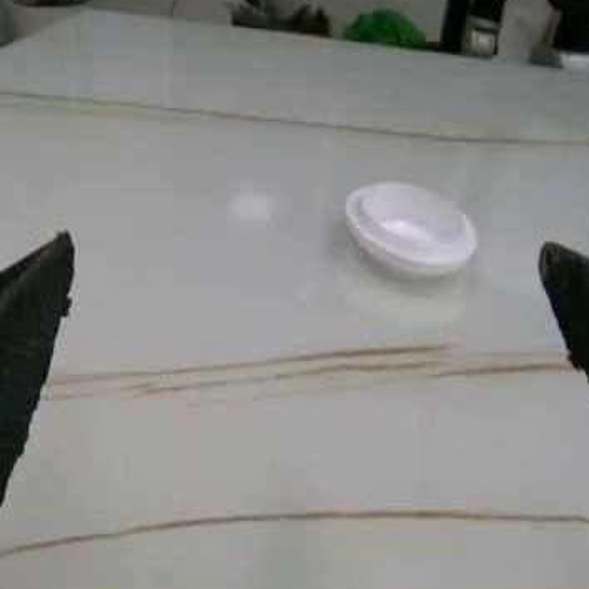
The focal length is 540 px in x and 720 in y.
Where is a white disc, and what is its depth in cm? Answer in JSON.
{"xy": [411, 225], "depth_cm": 41.9}
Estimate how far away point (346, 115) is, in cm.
60.6
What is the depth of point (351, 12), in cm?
240.6
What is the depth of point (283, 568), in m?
0.22
